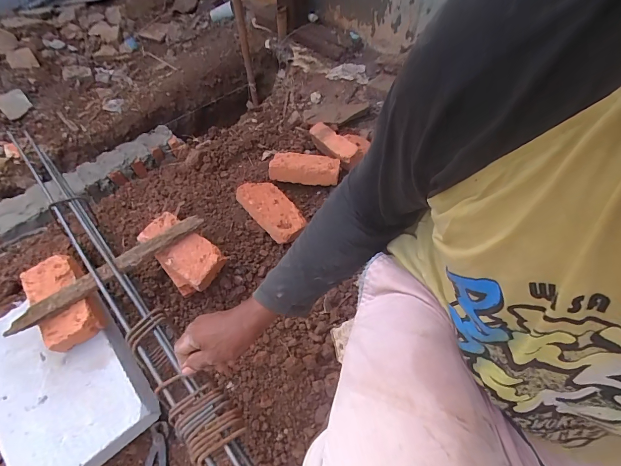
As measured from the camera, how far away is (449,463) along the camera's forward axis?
0.208 m

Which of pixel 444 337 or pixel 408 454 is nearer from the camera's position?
pixel 408 454

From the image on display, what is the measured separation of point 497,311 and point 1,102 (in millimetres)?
1738

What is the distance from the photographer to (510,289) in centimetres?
21.4

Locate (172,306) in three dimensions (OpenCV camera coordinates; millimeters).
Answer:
(-273, 146, 673)

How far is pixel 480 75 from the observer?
0.566ft

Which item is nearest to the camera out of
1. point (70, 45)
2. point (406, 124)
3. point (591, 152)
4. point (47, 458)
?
point (591, 152)

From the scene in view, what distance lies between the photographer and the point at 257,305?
442 mm

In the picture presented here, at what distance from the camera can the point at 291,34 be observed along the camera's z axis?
1.385m

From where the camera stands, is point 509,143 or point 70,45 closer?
point 509,143

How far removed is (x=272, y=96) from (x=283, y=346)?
0.979m

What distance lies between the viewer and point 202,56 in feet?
4.886

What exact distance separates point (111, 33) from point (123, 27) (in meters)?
0.061

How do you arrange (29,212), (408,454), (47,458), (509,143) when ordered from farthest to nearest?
(29,212) > (47,458) > (408,454) > (509,143)

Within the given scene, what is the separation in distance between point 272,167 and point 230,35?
1.131 m

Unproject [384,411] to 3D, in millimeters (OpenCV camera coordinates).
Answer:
(53, 128, 245)

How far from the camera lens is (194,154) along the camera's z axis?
0.815m

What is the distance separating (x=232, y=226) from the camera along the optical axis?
0.730 m

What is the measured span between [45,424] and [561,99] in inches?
28.82

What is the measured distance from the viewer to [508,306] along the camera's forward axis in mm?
221

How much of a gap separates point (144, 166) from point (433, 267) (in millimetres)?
1238

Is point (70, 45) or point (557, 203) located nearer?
point (557, 203)

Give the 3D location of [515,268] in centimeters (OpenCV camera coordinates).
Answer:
(12.2, 2.2, 20.4)
